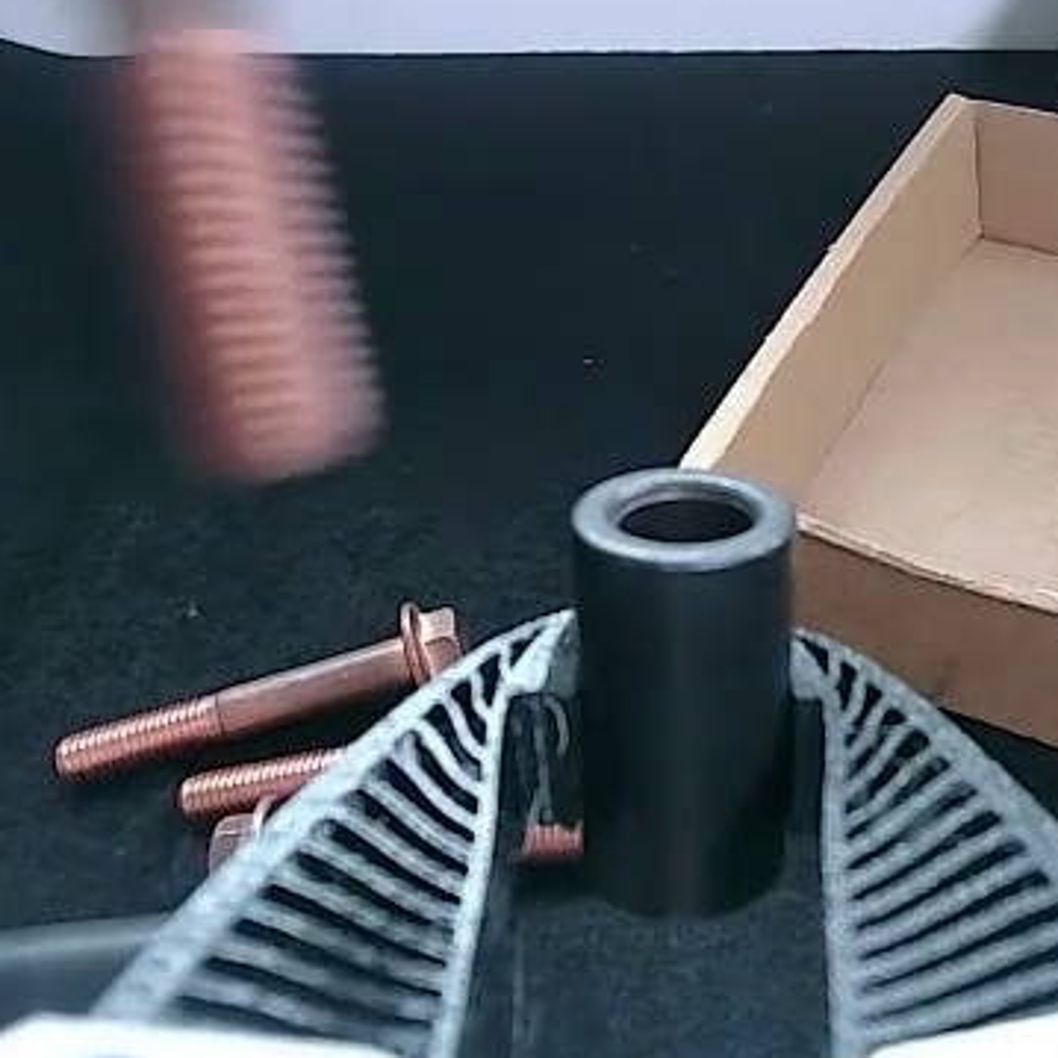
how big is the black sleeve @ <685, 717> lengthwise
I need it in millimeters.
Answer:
Approx. 40 millimeters
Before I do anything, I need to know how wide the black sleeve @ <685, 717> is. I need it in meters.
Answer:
Approx. 0.019 meters
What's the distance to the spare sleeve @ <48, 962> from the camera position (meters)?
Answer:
Approx. 0.208 meters
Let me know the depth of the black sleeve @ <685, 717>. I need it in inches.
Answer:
Approx. 4.5 inches
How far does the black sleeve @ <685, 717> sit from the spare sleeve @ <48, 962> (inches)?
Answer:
Approx. 5.9 inches
